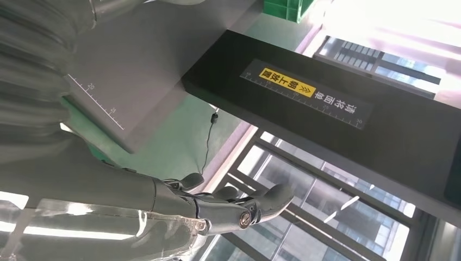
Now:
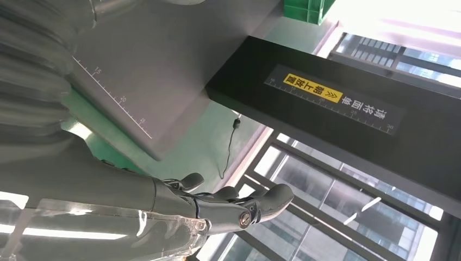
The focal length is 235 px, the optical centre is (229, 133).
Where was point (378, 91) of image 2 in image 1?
[350, 87]
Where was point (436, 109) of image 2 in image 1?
[402, 105]
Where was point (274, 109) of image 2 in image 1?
[250, 102]
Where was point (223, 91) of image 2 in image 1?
[200, 83]
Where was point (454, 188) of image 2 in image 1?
[415, 180]
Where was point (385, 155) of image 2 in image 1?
[353, 149]
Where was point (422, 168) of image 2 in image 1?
[387, 161]
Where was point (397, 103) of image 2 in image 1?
[367, 98]
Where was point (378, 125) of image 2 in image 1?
[348, 120]
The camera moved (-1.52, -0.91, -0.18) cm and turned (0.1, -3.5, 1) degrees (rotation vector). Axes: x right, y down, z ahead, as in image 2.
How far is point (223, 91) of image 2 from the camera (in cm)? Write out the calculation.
Same point in image 1: (200, 83)
Lens distortion: small
Without the rotation = (200, 83) rotated by (-0.1, 3.5, -1) degrees = (214, 84)
Disparity in x = 214 − 223 = -9 px, too small to triangulate
Estimated depth ≈ 35.3 cm
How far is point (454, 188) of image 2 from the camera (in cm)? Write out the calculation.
Same point in image 1: (415, 180)
Lens distortion: small
Without the rotation = (415, 180) rotated by (-0.1, 3.5, -1) degrees = (440, 179)
Disparity in x = 440 − 454 = -14 px
Pixels from centre = 440 − 229 = 211 px
Depth = (focal length × move right − pixels from centre × move ahead) / disparity = (235 × (-1.52) − 211 × (-0.18)) / (-14) = (-357.2 − (-37.98)) / (-14) = -319.22 / (-14) = 22.8 cm
